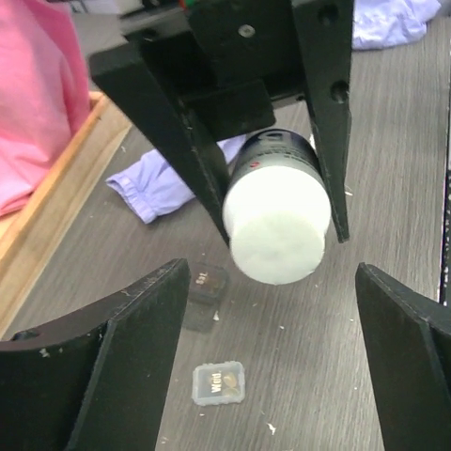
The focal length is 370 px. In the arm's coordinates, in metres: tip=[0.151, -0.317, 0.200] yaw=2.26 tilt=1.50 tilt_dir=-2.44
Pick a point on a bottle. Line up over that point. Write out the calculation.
Bottle: at (277, 202)
Going straight down, the gripper lands at: (272, 274)
Offset right in the image ≈ 0.005 m
Offset up in the image ≈ 0.019 m
Image right, in the arm's axes = (cos(yaw), sin(yaw)) = (cos(2.26), sin(2.26)) = (-0.636, 0.772)
Image up, in the arm's axes = (-sin(yaw), cos(yaw)) = (-0.772, -0.636)
Move = offset right × image right + offset up × image up = 0.005 × (-0.636, 0.772) + 0.019 × (-0.772, -0.636) = (-0.018, -0.008) m
Goal = tip + move = (0.151, -0.317) + (-0.018, -0.008) = (0.133, -0.325) m
Distance to move = √((-0.018)² + (-0.008)²) = 0.01970 m
Lined up already (within 0.02 m)? 0.01970 < 0.02, so yes
